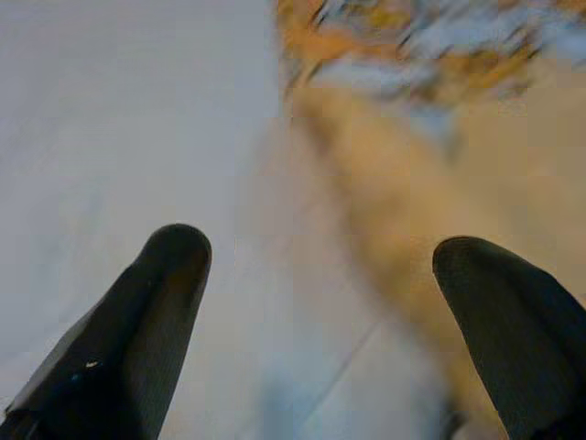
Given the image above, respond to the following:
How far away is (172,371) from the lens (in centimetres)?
8.0

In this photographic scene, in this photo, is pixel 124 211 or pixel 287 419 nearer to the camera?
pixel 287 419

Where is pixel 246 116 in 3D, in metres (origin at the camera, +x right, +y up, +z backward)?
(-0.050, 0.106, -0.379)

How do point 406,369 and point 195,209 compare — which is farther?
point 195,209

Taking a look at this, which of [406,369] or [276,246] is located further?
[276,246]

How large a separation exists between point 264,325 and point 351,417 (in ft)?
0.23

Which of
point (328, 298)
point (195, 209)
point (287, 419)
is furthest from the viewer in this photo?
point (195, 209)

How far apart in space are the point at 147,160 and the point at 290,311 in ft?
0.63

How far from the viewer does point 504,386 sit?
2.97 inches

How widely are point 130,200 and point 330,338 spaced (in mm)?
189

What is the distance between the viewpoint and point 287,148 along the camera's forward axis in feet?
1.12

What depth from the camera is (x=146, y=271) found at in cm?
7.7

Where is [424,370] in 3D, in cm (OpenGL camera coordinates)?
(7.5, -8.7, -21.5)

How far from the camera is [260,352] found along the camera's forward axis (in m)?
0.22

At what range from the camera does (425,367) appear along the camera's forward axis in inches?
8.53

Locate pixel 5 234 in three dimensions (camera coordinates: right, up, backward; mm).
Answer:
(-209, -9, -265)

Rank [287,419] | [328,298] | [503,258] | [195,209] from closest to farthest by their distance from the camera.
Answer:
[503,258] → [287,419] → [328,298] → [195,209]

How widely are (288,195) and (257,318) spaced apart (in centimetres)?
10.9

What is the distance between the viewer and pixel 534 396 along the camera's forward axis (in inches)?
2.62

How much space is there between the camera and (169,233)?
0.10m

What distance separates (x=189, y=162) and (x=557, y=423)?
0.31 meters

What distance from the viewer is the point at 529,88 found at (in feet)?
1.26

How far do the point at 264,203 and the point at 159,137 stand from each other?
0.446ft
